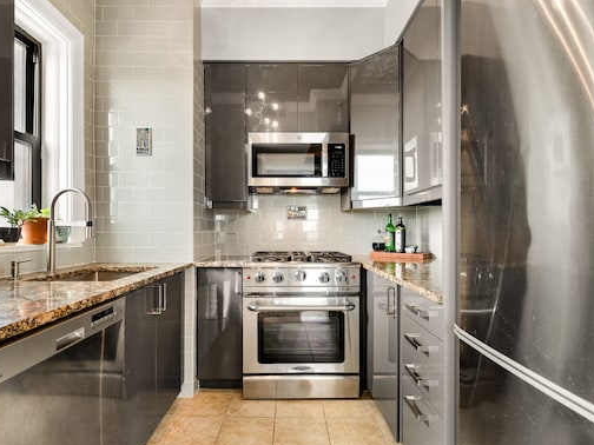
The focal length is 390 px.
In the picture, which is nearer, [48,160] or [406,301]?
[406,301]

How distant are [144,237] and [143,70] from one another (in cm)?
118

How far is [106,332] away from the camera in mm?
1484

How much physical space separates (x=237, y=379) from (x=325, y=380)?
64cm

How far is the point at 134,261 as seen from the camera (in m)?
2.69

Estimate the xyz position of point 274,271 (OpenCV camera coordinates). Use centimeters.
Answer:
(-16, 34, 267)

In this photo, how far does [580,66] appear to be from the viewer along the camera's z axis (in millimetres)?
756

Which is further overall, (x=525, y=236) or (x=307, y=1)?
(x=307, y=1)

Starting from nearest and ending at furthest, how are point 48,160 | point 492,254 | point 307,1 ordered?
point 492,254 < point 48,160 < point 307,1

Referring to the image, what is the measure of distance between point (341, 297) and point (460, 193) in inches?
58.1

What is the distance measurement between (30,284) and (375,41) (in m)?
2.91

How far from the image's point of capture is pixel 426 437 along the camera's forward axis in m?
1.64

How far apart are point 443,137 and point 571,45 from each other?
74 centimetres

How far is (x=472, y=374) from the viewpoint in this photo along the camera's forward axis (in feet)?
4.08

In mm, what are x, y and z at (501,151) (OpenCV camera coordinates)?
(549, -192, 1048)

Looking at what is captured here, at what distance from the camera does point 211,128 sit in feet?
9.89

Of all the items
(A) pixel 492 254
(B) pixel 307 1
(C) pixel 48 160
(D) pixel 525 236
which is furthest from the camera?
(B) pixel 307 1

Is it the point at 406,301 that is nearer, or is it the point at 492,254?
the point at 492,254

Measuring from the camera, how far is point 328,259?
9.39ft

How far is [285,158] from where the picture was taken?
3.04 m

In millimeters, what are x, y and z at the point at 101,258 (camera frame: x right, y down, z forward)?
(-1370, 252, 2679)

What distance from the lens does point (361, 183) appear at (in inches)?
114

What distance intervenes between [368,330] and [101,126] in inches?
91.4
